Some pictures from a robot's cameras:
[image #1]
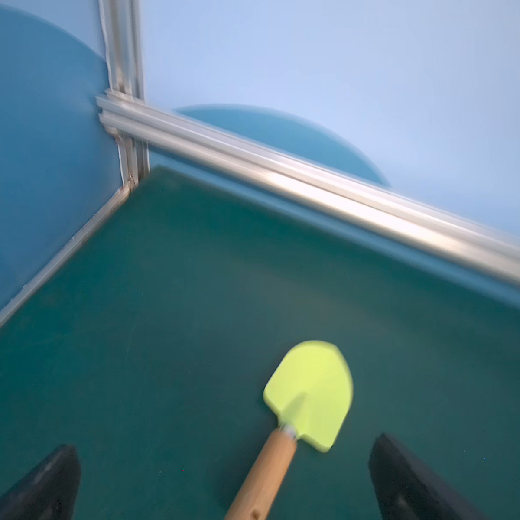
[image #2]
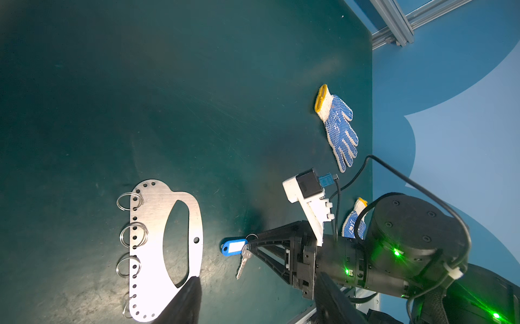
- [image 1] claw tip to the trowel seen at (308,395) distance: 209mm
